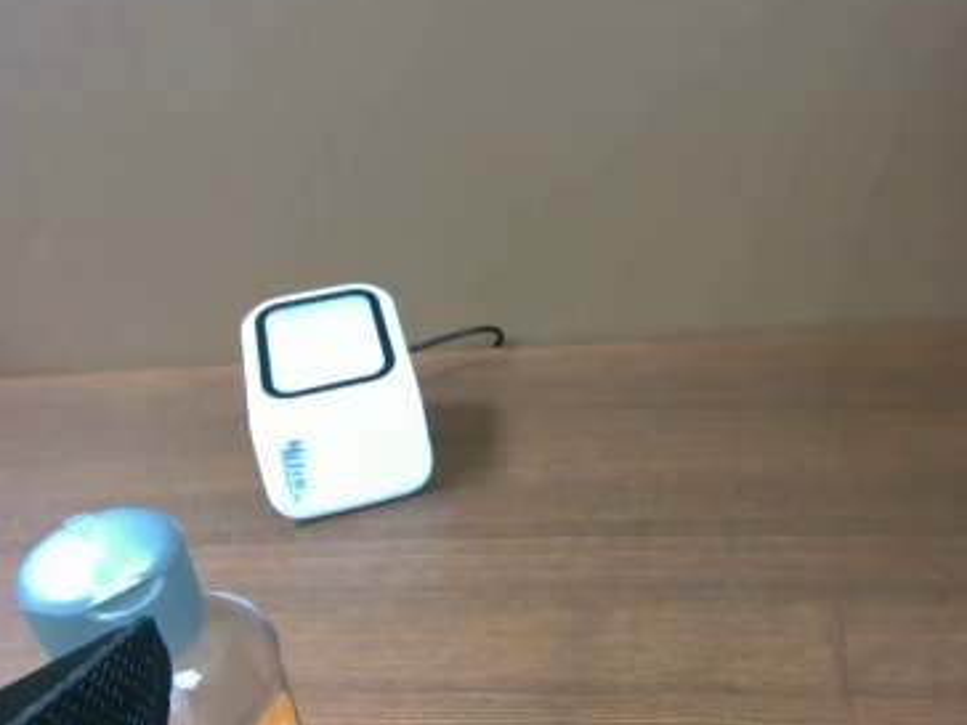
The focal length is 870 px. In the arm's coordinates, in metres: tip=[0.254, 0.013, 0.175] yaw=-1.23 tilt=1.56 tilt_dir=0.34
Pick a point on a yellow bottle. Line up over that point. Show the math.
Yellow bottle: at (104, 572)
Where the gripper would land: below the image
Gap right in the image ≈ -0.097 m
Gap up in the image ≈ 0.062 m
Image right, in the arm's axes = (cos(yaw), sin(yaw)) = (cos(-1.23), sin(-1.23)) = (0.334, -0.942)
Image up, in the arm's axes = (-sin(yaw), cos(yaw)) = (0.942, 0.334)
Move = gap right * image right + gap up * image up = -0.097 * (0.334, -0.942) + 0.062 * (0.942, 0.334) = (0.026, 0.112) m
New position = tip + move = (0.254, 0.013) + (0.026, 0.112) = (0.280, 0.125) m
Distance to move = sqrt(0.026^2 + 0.112^2) = 0.115 m
Lined up already (within 0.02 m)? 0.115 >= 0.02, so no
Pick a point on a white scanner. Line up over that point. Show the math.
White scanner: at (341, 439)
Where the gripper would land: below the image
Gap right in the image ≈ -0.140 m
Gap up in the image ≈ 0.316 m
Image right, in the arm's axes = (cos(yaw), sin(yaw)) = (cos(-1.23), sin(-1.23)) = (0.334, -0.942)
Image up, in the arm's axes = (-sin(yaw), cos(yaw)) = (0.942, 0.334)
Move = gap right * image right + gap up * image up = -0.140 * (0.334, -0.942) + 0.316 * (0.942, 0.334) = (0.251, 0.237) m
New position = tip + move = (0.254, 0.013) + (0.251, 0.237) = (0.505, 0.250) m
Distance to move = sqrt(0.251^2 + 0.237^2) = 0.345 m
Lined up already (within 0.02 m)? 0.345 >= 0.02, so no
